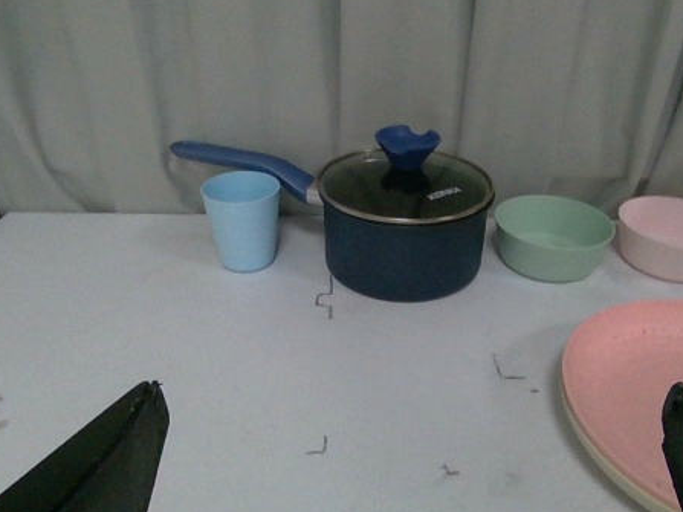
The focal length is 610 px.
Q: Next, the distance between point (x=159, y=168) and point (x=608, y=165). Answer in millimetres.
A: 498 millimetres
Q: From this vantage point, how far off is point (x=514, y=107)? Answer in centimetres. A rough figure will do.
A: 62 centimetres
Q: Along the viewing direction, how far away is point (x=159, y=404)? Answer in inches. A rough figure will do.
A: 4 inches
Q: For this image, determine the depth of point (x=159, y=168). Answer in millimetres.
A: 678 millimetres
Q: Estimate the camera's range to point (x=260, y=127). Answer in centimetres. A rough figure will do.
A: 64 centimetres
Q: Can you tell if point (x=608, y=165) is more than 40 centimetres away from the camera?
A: yes
